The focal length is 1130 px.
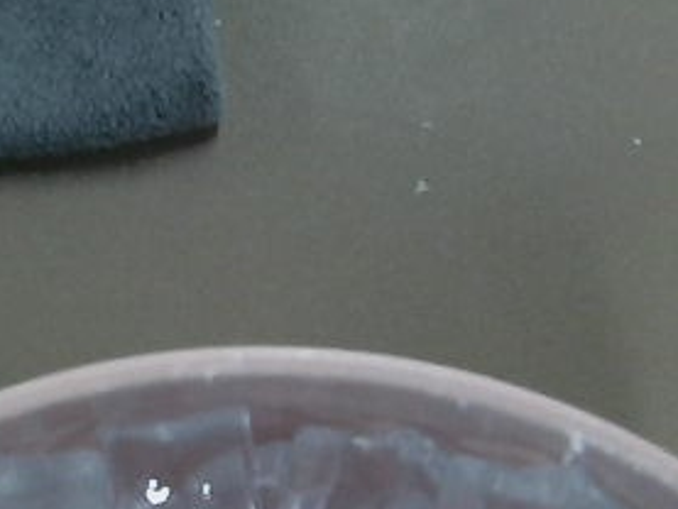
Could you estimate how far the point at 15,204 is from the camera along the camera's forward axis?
0.23 metres

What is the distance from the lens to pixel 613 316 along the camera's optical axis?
0.25 metres

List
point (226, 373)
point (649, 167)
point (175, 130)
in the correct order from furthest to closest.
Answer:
point (649, 167)
point (175, 130)
point (226, 373)

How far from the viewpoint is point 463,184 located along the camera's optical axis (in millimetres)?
248

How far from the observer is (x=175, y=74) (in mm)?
225

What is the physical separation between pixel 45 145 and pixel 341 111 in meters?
0.06

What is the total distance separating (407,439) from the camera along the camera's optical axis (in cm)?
17.4

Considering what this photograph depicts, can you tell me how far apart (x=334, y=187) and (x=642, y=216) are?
0.216 ft

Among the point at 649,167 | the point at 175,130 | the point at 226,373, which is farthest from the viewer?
the point at 649,167

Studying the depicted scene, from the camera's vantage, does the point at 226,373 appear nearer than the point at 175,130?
Yes

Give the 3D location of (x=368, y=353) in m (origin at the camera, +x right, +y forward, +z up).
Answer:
(0.006, 0.246, -0.021)

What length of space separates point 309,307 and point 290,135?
37 mm

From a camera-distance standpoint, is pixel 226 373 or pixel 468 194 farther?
pixel 468 194

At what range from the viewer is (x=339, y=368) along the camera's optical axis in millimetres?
141

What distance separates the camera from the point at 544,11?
253 millimetres

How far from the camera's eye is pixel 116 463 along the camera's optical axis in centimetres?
16.8

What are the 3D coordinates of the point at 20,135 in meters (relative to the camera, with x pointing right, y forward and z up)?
(-0.065, 0.225, 0.024)

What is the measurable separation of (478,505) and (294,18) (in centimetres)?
11.9

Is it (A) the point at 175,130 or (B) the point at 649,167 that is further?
(B) the point at 649,167

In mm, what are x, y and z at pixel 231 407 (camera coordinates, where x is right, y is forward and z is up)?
(-16, 172, -23)

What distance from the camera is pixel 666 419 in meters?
0.25

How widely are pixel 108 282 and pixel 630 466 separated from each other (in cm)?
12.6

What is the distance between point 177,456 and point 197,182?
83 mm
